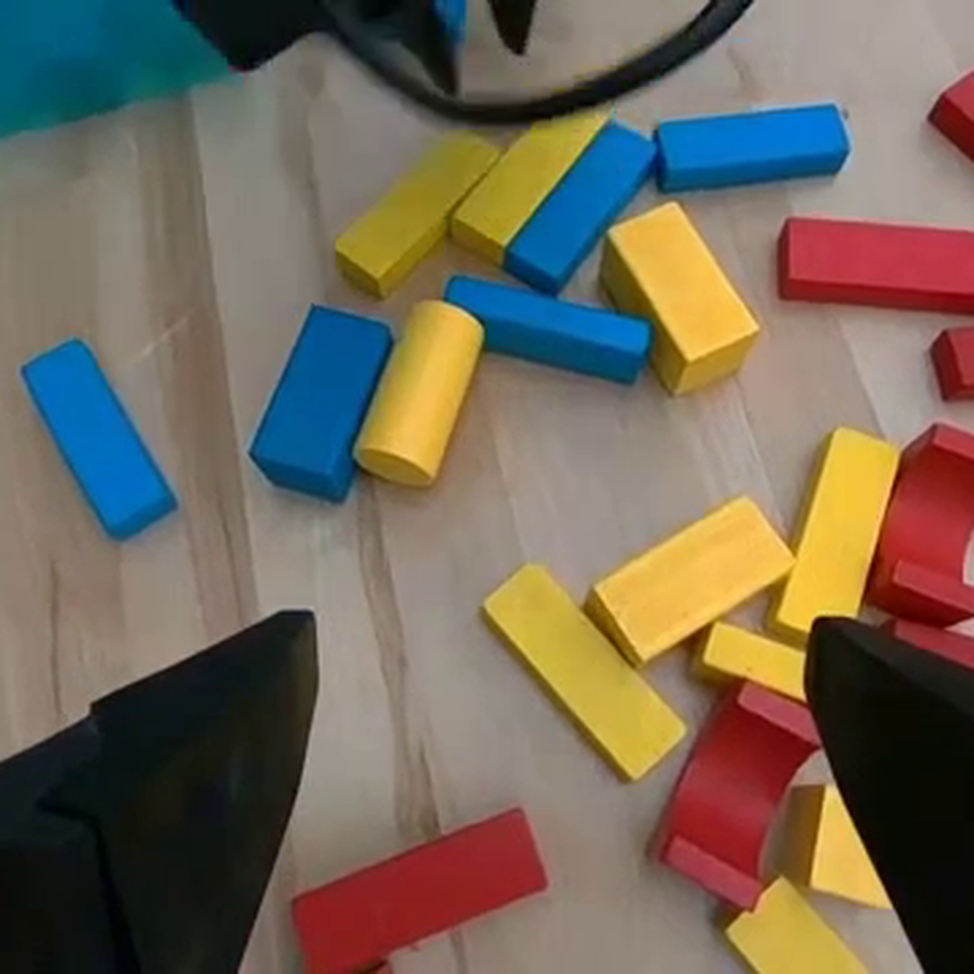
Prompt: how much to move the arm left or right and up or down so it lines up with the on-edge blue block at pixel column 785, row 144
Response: right: 10.9 centimeters and up: 6.4 centimeters

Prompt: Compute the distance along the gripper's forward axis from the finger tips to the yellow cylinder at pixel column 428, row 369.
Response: 20.6 centimeters

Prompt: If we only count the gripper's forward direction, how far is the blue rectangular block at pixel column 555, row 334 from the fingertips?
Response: 22.0 centimeters

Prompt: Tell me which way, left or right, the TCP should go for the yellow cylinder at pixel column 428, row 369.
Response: left

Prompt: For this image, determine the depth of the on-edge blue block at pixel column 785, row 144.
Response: 35.1 centimeters

